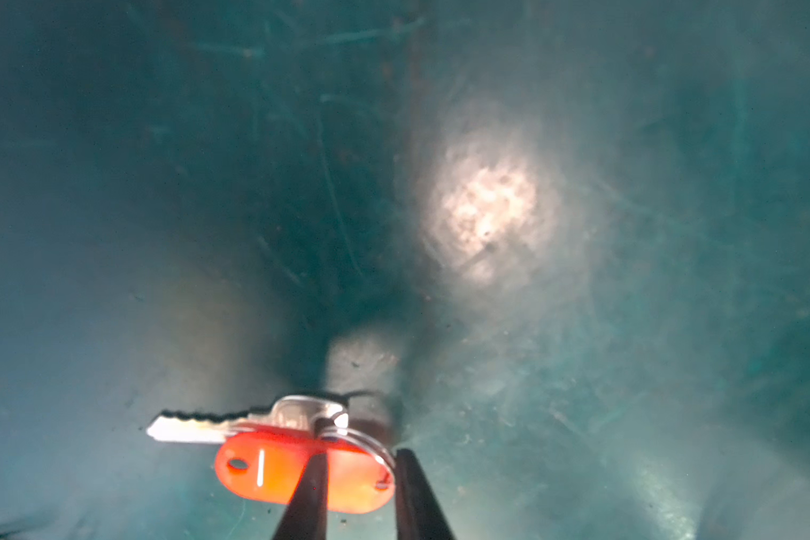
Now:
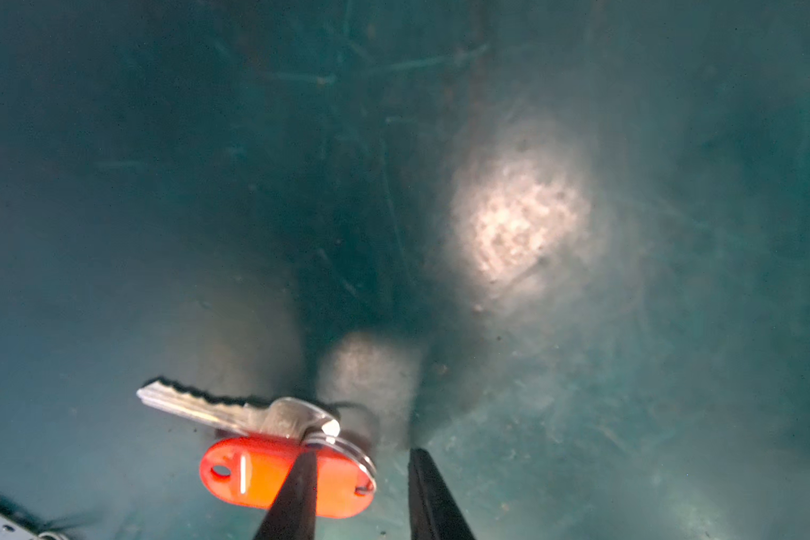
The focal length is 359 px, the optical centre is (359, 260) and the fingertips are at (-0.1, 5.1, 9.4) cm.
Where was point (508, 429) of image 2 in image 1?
[462, 415]
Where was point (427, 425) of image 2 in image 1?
[381, 414]
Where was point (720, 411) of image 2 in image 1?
[662, 391]
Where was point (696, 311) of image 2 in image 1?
[638, 295]
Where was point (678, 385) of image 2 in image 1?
[623, 368]
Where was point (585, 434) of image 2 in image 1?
[536, 417]
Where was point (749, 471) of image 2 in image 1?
[689, 445]
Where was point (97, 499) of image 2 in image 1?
[43, 501]
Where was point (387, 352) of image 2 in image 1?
[337, 342]
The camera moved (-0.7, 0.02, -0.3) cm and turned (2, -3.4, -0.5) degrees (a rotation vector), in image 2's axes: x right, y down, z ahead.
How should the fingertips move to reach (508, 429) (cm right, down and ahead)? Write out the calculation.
In image 1: (462, 415)
Lens distortion: small
With the camera's turn undone = (462, 415) rotated by (-2, 3.4, 0.5) degrees = (486, 434)
Shift in x = 486 - 508 = -22 px
Pixels from centre = 486 - 359 = 127 px
Depth = (focal length * move right - pixels from centre * move ahead) / shift = (359 * (-0.7) - 127 * (-0.3)) / (-22) = (-251.3 - (-38.1)) / (-22) = -213.2 / (-22) = 9.7 cm
Right of the camera ≈ 4.0 cm
Down from the camera ≈ 4.2 cm
From the fingertips = (right, down, depth) - fingertips = (4.0, 4.2, 9.7) - (-0.1, 5.1, 9.4) = (4.1, -0.9, 0.3) cm
If I closed now, would that point be between the fingertips? maybe
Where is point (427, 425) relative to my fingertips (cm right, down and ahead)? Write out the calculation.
In image 1: (381, 414)
Lens distortion: small
With the camera's turn undone = (381, 414) rotated by (-2, 3.4, 0.5) degrees = (402, 430)
Shift in x = 402 - 427 = -25 px
Pixels from centre = 402 - 359 = 43 px
Depth = (focal length * move right - pixels from centre * move ahead) / shift = (359 * (-0.7) - 43 * (-0.3)) / (-25) = (-251.3 - (-12.9)) / (-25) = -238.4 / (-25) = 9.5 cm
Right of the camera ≈ 1.8 cm
Down from the camera ≈ 4.1 cm
From the fingertips = (right, down, depth) - fingertips = (1.8, 4.1, 9.5) - (-0.1, 5.1, 9.4) = (1.9, -1.0, 0.1) cm
If I closed now, would that point be between the fingertips? maybe
